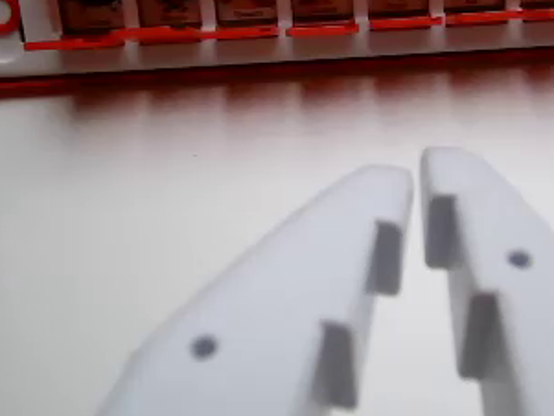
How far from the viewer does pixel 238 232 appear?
0.24m

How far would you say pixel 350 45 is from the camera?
0.840ft

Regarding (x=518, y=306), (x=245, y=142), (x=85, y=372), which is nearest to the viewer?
(x=518, y=306)

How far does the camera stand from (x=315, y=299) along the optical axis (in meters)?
0.07

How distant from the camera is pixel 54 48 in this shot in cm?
26.4

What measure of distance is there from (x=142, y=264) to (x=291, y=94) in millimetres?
89

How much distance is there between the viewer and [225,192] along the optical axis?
25.1 cm

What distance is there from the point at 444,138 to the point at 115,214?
131 millimetres

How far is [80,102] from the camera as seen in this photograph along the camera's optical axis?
10.93 inches

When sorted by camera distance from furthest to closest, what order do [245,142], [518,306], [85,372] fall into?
[245,142]
[85,372]
[518,306]

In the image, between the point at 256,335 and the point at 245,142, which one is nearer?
the point at 256,335

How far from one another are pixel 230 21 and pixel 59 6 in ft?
0.23

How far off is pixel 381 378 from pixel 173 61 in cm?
14.8

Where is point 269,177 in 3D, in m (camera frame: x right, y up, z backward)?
(-0.003, 0.012, -0.252)

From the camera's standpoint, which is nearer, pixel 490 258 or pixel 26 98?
pixel 490 258

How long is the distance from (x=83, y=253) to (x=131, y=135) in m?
0.05

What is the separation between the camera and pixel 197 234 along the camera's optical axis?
0.806ft

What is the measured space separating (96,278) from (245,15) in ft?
0.39

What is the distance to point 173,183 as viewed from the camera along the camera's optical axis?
0.26 meters

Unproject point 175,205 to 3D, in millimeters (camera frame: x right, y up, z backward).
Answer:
(-38, 2, -252)

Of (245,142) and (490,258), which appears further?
(245,142)

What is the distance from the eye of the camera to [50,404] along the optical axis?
22.8 centimetres

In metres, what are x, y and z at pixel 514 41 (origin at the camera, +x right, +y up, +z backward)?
(0.097, 0.068, -0.248)
